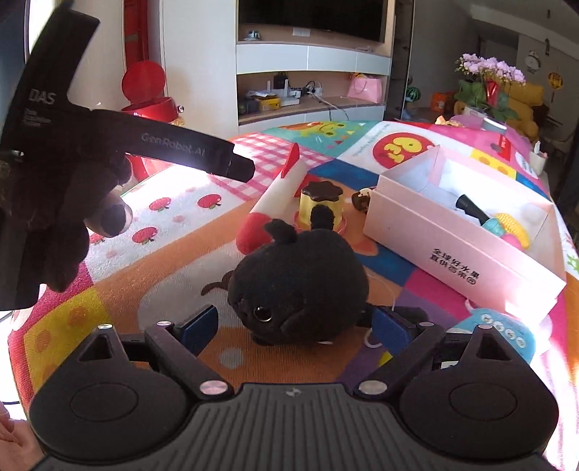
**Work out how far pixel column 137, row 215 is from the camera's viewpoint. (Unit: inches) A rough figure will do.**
about 12 inches

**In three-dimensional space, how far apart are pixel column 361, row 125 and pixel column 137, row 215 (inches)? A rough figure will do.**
about 17 inches

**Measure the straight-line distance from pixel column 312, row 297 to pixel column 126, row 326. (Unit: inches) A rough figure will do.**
about 6 inches

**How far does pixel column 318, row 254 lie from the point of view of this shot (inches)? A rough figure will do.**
about 5 inches

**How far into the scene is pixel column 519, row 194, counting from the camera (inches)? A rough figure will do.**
about 11 inches

